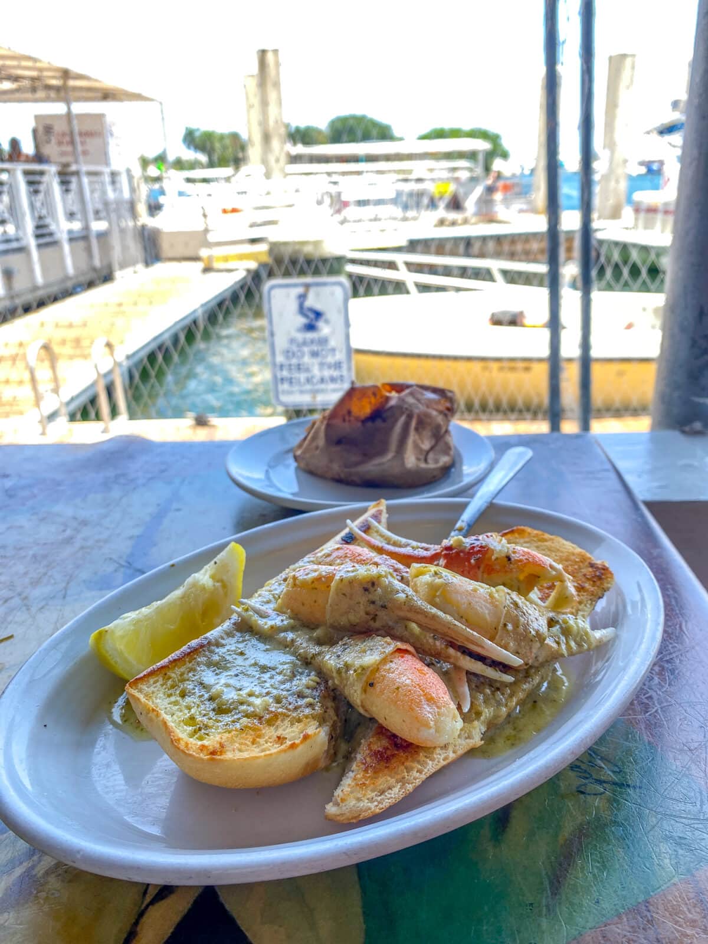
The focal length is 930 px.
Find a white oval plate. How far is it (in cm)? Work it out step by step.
Location: (317, 493)
Endpoints: (226, 470), (487, 468)
Apparent size = sqrt((487 - 226)**2 + (470 - 468)**2) = 261 px
Real size ~ 16.1 cm
Distance = focal length * real size / apparent size = 930 * 16.1 / 261 = 57.4 cm
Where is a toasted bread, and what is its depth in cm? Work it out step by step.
Location: (486, 711)
Endpoints: (347, 821), (594, 561)
Apparent size = sqrt((594 - 347)**2 + (821 - 561)**2) = 359 px
Real size ~ 11.8 cm
Distance = focal length * real size / apparent size = 930 * 11.8 / 359 = 30.6 cm
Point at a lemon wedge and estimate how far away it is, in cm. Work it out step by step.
Location: (172, 618)
Endpoints: (104, 665), (243, 563)
Apparent size = sqrt((243 - 104)**2 + (665 - 563)**2) = 172 px
Real size ~ 7.1 cm
Distance = focal length * real size / apparent size = 930 * 7.1 / 172 = 38.4 cm
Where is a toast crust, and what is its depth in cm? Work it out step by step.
Location: (253, 739)
Endpoints: (185, 770), (383, 521)
Apparent size = sqrt((383 - 185)**2 + (770 - 521)**2) = 318 px
Real size ~ 10.6 cm
Distance = focal length * real size / apparent size = 930 * 10.6 / 318 = 31.0 cm
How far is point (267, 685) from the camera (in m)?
0.333
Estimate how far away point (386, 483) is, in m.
0.558
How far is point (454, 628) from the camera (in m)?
0.322
